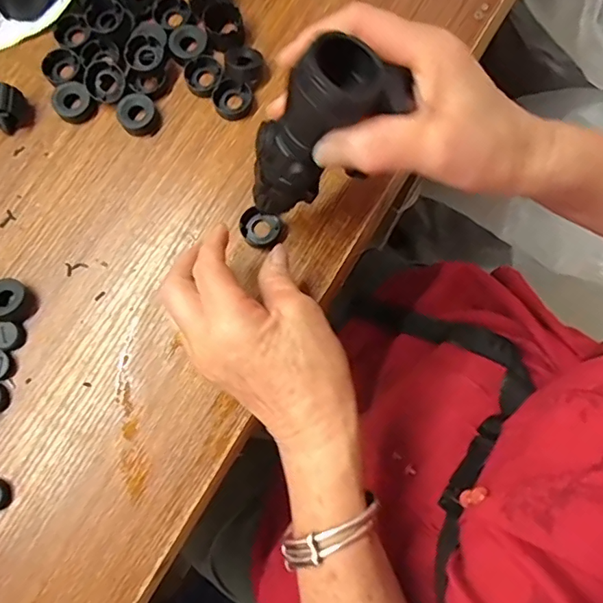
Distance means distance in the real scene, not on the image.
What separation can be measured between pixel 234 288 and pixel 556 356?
27.6 cm

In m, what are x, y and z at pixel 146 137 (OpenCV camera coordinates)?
(-0.122, -0.129, 0.400)

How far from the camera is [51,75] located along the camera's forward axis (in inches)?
16.01

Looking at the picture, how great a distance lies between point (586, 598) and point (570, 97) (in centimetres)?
79.9

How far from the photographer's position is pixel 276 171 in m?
0.293

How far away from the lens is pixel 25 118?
0.399 metres

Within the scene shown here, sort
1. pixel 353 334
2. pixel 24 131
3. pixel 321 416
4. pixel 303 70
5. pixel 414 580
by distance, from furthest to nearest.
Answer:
pixel 353 334 → pixel 24 131 → pixel 414 580 → pixel 321 416 → pixel 303 70

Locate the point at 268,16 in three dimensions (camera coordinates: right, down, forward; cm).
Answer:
(-2.7, -23.6, 41.9)

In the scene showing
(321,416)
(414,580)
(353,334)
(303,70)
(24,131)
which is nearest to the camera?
(303,70)

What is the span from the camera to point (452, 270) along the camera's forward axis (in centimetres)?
52.9

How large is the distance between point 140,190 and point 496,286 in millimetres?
336

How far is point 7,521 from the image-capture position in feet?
1.127

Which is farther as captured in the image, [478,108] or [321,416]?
[321,416]

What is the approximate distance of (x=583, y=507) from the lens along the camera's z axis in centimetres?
23.5

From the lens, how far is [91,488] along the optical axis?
34.8 cm

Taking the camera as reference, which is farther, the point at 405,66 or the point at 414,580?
the point at 414,580

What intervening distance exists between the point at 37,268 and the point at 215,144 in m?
0.164

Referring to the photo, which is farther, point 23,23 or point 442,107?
point 23,23

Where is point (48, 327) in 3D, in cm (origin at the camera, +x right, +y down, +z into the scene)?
(-18.7, 1.9, 37.4)

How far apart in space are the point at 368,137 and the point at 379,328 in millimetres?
308

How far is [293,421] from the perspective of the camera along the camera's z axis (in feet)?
0.938

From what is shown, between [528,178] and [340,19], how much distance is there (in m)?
0.130

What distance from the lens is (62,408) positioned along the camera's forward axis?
35.9cm
